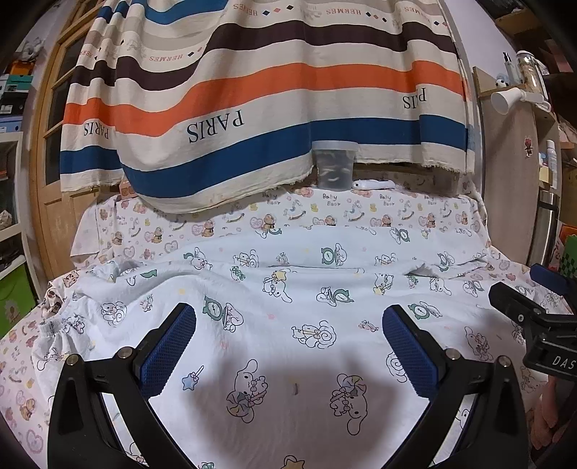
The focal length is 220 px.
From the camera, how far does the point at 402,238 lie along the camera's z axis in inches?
16.76

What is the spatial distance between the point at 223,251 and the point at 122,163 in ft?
1.06

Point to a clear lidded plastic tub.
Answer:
[334,166]

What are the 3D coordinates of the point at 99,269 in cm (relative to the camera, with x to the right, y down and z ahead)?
(-24.0, 3.6, 20.6)

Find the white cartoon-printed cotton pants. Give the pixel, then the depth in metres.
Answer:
(289, 307), 0.282 metres

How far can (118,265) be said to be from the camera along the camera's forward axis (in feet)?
0.73

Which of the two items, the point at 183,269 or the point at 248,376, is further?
the point at 183,269

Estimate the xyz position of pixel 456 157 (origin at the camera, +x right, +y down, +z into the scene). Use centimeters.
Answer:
(37.9, -18.8, 36.4)

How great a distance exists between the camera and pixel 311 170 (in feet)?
1.50

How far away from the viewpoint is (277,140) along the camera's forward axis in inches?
15.70

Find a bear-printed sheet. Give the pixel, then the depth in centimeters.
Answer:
(361, 209), 46.0 centimeters

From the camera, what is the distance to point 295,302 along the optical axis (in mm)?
289

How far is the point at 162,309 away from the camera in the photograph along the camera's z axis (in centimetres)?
20.3

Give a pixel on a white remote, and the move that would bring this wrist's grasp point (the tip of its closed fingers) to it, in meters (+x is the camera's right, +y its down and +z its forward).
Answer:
[373, 185], offset (0.201, -0.165, 0.347)

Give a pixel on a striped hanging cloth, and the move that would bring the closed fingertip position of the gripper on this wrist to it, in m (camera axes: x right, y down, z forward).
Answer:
[252,90], offset (-0.068, -0.330, 0.229)

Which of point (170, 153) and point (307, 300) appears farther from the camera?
point (170, 153)

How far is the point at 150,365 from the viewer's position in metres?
0.06

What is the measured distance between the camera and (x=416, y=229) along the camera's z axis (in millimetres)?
442

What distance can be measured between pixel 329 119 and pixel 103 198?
65.3cm

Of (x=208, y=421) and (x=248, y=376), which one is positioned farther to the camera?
(x=248, y=376)

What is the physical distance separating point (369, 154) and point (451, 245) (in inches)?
11.34

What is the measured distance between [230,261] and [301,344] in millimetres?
225
